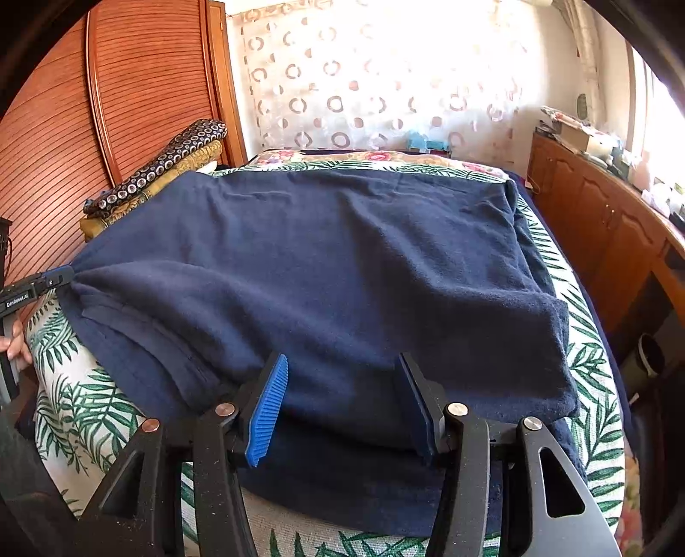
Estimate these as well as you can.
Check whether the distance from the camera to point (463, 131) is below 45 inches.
No.
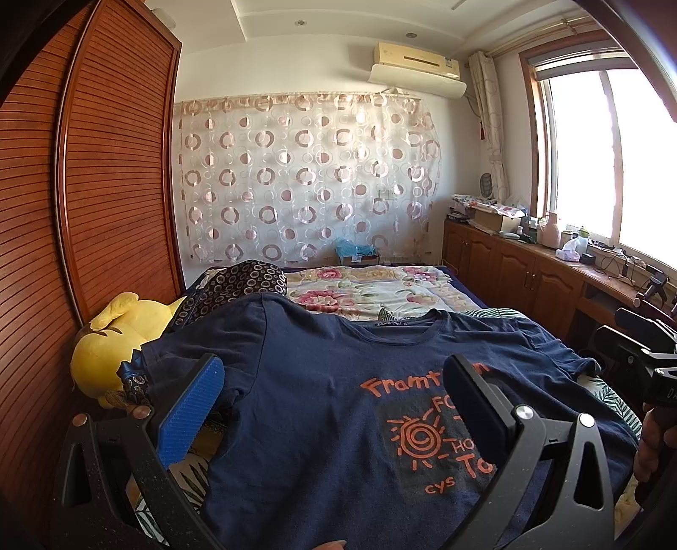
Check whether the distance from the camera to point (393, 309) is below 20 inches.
No.
